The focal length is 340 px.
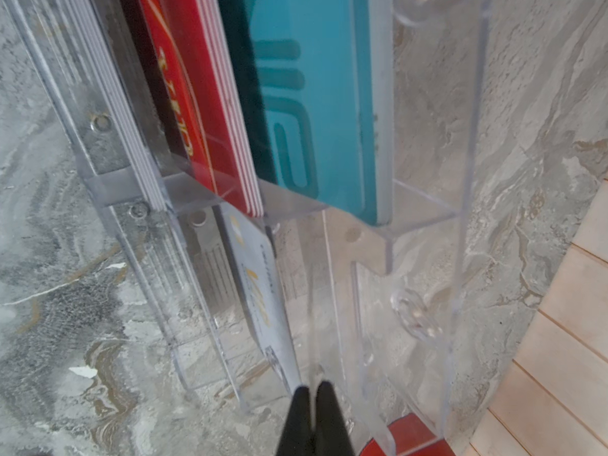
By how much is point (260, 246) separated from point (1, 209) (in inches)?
4.39

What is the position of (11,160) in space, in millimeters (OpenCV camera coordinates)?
(-110, -24, 131)

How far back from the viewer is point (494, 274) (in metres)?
0.280

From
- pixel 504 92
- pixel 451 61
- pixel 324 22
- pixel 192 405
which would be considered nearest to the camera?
pixel 324 22

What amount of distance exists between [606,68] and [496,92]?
0.093m

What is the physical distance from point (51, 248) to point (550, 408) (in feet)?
1.523

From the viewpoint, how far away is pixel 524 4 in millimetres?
176

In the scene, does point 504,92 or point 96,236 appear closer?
point 96,236

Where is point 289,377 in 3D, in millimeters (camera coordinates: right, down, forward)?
(-5, 55, 140)

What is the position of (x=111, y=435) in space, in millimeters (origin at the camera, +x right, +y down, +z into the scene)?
(-113, 114, 213)

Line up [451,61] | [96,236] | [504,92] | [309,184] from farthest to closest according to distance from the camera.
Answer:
[504,92] → [451,61] → [96,236] → [309,184]

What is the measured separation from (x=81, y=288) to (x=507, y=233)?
0.911 ft

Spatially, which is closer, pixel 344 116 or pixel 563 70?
pixel 344 116

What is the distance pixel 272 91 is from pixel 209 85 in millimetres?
15

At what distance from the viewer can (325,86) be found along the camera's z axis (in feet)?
0.231

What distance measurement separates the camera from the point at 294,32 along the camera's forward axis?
0.070 metres

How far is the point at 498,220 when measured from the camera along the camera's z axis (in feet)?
0.820

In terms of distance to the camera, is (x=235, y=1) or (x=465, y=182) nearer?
(x=235, y=1)

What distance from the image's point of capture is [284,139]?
0.089 m

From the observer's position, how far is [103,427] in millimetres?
207

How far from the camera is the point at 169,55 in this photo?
0.297 ft

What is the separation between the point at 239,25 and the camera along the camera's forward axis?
82 millimetres

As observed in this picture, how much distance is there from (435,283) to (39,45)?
0.832 ft
